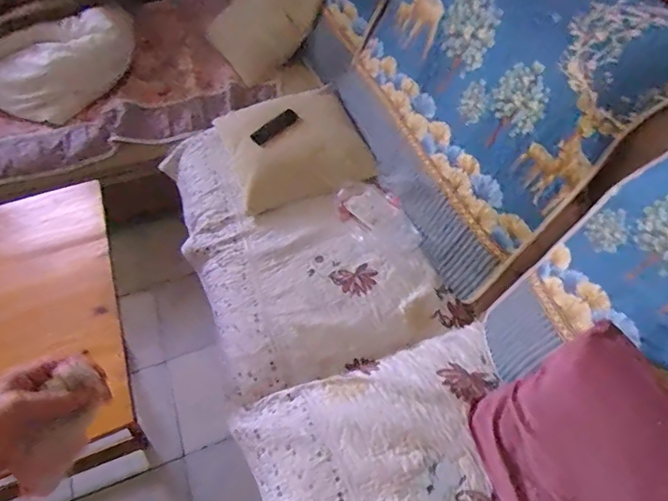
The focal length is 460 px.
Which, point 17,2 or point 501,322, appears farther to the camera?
point 17,2

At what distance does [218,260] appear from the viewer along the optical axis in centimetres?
115.7

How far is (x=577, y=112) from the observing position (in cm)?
83.0

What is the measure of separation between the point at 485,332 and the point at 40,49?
4.752ft

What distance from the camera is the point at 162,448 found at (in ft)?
4.050

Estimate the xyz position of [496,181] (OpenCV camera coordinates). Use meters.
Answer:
(0.344, -0.146, 0.974)

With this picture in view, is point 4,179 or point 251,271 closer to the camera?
point 251,271

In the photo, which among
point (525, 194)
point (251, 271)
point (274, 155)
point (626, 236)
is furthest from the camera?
point (274, 155)

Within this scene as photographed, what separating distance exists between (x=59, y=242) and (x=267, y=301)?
1.577 ft

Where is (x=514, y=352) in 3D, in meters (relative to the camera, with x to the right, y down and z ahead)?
(0.373, 0.210, 0.947)

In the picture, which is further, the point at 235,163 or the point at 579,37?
the point at 235,163

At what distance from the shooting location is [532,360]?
897 mm

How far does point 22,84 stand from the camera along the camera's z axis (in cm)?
133.5

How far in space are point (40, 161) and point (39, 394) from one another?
1.142 metres

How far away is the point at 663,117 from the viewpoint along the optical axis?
2.617 ft

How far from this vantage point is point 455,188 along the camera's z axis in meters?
1.043

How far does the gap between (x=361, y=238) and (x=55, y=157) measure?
91.9cm

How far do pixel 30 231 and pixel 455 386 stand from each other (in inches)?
39.36

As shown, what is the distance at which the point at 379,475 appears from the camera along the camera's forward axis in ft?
2.801

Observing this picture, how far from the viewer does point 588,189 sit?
879 mm

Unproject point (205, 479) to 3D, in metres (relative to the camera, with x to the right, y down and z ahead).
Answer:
(-0.337, 0.598, 1.203)

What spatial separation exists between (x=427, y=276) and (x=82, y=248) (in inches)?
31.27

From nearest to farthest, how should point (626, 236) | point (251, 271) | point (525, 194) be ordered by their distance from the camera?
point (626, 236) < point (525, 194) < point (251, 271)
